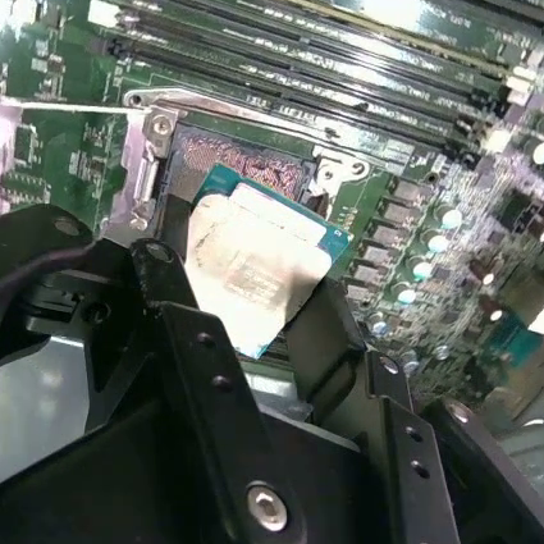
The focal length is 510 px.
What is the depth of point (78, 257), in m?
0.108
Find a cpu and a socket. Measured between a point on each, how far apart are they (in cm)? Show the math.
Cpu: at (254, 272), depth ≈ 15.3 cm
Socket: at (272, 173), depth ≈ 21.0 cm
Gap in the image plane ≈ 4.4 cm
Depth gap = 21.0 - 15.3 = 5.7 cm
Total distance = √(gap in the image plane² + depth gap²) = √(4.4² + 5.7²) = 7.2 cm
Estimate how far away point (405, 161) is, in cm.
21.0
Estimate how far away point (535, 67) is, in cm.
18.9
